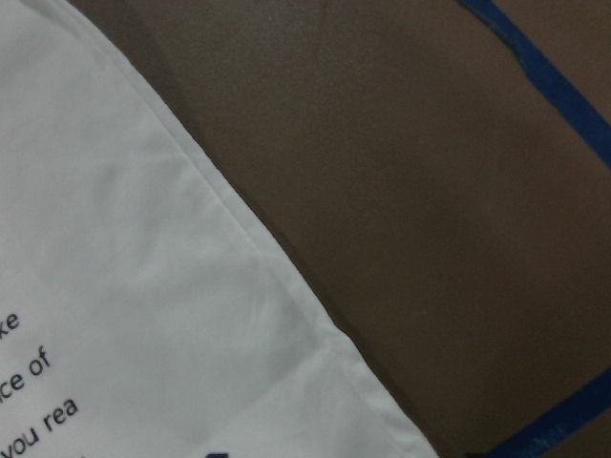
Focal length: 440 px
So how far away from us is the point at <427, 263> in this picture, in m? 0.164 m
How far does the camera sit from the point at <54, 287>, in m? 0.190 m
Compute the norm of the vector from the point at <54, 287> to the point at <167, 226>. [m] 0.058 m
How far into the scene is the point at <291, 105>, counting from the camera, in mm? 179 mm
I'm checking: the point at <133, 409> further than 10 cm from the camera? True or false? true
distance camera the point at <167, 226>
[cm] 18.3 cm
